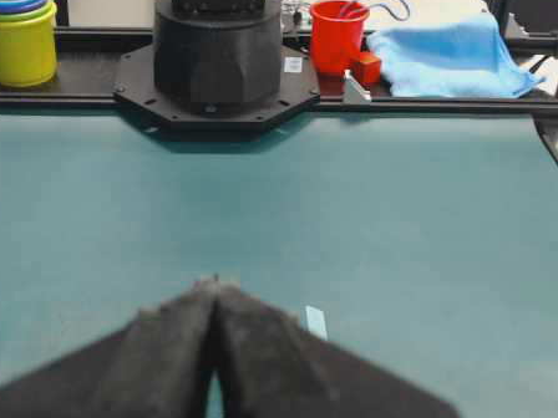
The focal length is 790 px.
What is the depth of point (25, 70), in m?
0.944
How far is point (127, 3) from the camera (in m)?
1.639
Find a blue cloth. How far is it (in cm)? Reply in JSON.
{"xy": [445, 56], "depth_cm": 100.9}
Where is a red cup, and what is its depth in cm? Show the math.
Pixel: (335, 35)
Edges: (312, 37), (361, 37)
Size in pixels = 361 − 312 = 49 px
Real size ≈ 6.0 cm
Distance from the camera = focal length × real size / size in pixels = 790 × 6.0 / 49 = 96.7 cm
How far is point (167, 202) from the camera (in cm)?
72.1
